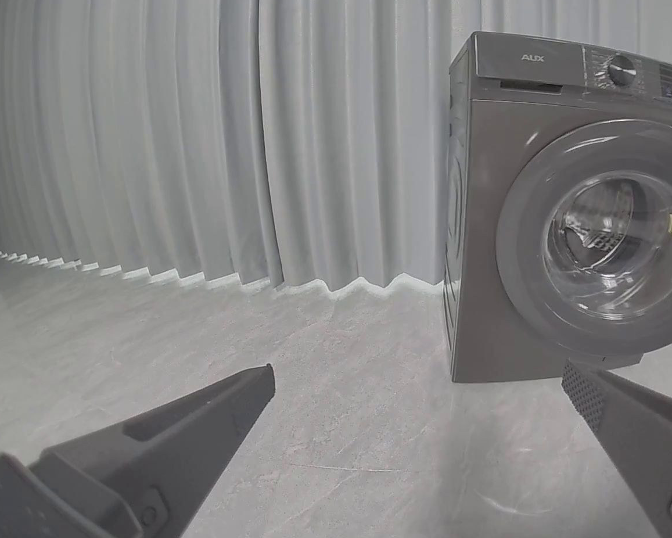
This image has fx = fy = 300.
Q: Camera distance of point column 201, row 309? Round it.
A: 125 cm
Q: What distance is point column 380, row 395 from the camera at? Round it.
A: 80 cm
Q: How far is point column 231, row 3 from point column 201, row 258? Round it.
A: 104 cm
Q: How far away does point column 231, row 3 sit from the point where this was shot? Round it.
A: 83 cm
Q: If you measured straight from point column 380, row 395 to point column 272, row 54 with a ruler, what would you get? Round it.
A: 113 cm
